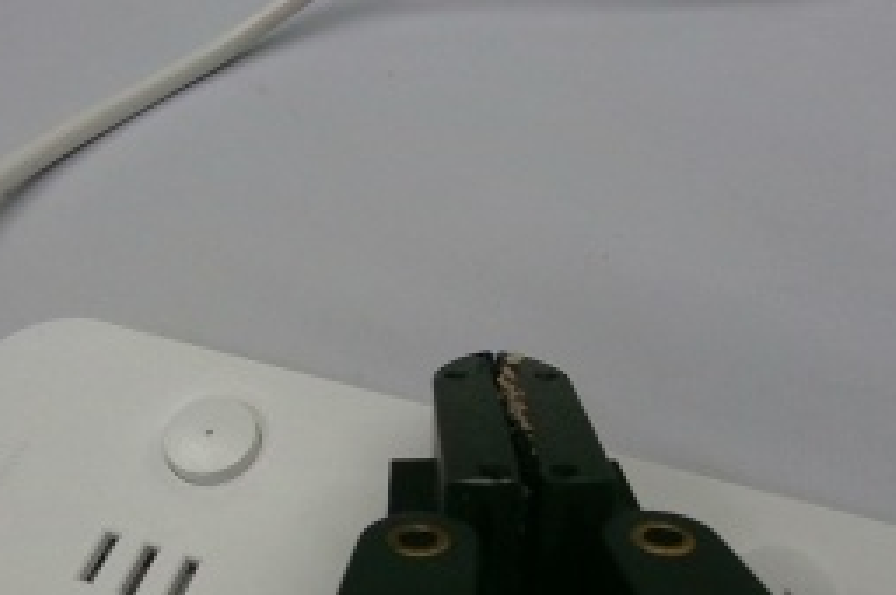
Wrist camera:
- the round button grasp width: 1.5 cm
